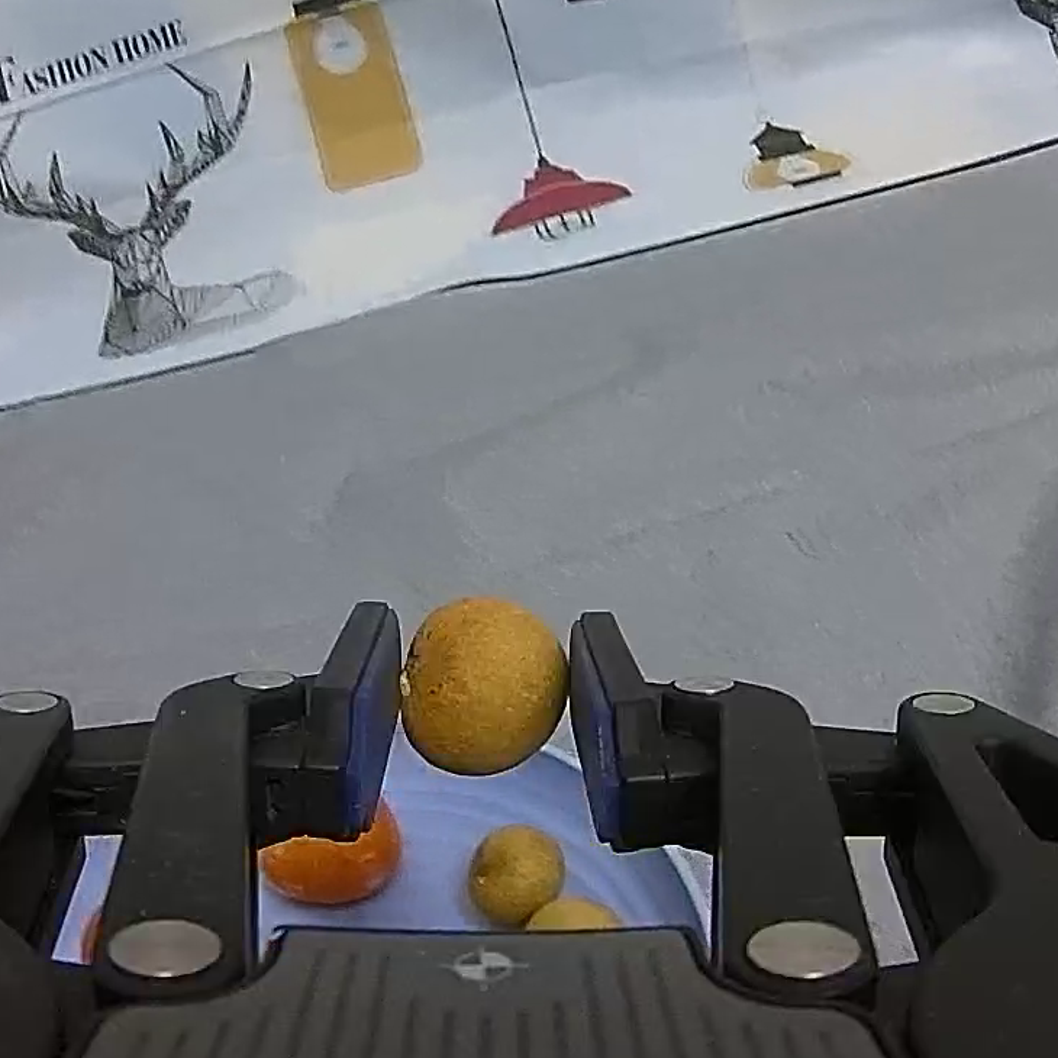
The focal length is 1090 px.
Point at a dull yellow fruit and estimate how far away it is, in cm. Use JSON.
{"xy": [484, 674], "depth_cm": 13.0}
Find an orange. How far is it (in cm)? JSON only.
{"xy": [316, 870], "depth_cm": 27.0}
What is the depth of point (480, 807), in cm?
29.1
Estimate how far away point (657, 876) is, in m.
0.248
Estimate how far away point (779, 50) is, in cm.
62.3
